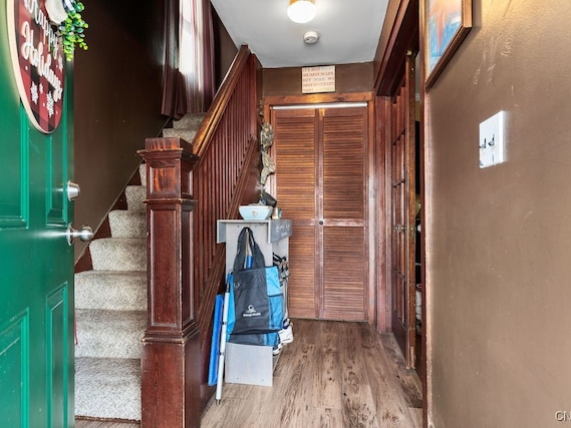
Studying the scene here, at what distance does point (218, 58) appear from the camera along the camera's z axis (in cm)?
372

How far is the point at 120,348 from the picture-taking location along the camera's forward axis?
1928mm

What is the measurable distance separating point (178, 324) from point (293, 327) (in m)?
1.87

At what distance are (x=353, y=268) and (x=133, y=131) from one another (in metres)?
2.36

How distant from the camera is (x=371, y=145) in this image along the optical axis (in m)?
3.38

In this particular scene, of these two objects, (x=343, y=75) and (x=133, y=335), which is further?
(x=343, y=75)

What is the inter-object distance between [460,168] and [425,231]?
0.39m

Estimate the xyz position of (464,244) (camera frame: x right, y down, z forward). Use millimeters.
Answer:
(550, 93, 1116)

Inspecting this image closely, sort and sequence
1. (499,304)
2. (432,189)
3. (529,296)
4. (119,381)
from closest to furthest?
(529,296) < (499,304) < (432,189) < (119,381)

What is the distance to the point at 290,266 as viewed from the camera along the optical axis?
352 centimetres

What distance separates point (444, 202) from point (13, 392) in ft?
4.43

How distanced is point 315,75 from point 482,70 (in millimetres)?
2711

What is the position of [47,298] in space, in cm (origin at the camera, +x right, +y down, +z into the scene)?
(-62, 22, 91)

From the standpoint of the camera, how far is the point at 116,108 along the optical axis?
279 centimetres

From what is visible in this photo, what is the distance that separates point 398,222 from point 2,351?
2.65 meters

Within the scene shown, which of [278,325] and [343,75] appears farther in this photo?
[343,75]

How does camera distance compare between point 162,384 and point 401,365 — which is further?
point 401,365

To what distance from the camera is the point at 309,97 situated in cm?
349

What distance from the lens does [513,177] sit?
815 mm

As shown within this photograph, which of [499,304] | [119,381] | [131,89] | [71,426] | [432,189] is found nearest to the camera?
[499,304]

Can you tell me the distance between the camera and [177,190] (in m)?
1.57

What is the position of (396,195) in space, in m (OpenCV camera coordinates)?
(0.92, -0.15, 2.97)

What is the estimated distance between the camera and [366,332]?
10.3 feet
